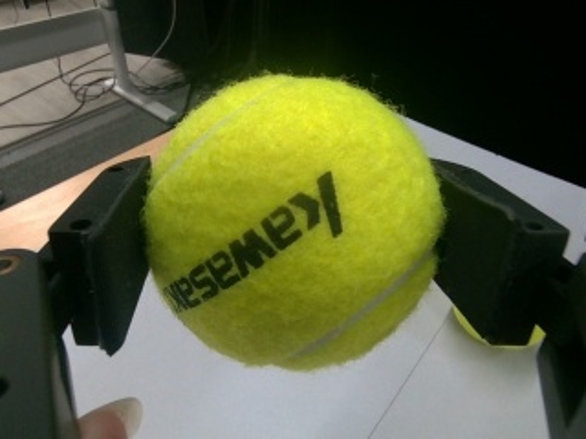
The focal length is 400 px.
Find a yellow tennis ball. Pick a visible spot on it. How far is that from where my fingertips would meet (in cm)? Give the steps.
Where the fingertips would meet: at (277, 202), depth ≈ 10.8 cm
Yellow tennis ball: at (293, 211), depth ≈ 8.0 cm
Forward = object depth − fingertip depth = 8.0 − 10.8 = -2.8 cm
Right of the fingertips ≈ 0.2 cm
Down from the fingertips ≈ 0.3 cm
Total distance = √(forward² + right² + down²) = √((-2.8)² + 0.2² + 0.3²) = 2.8 cm
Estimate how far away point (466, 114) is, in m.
1.143
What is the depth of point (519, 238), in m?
0.075
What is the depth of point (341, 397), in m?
0.269
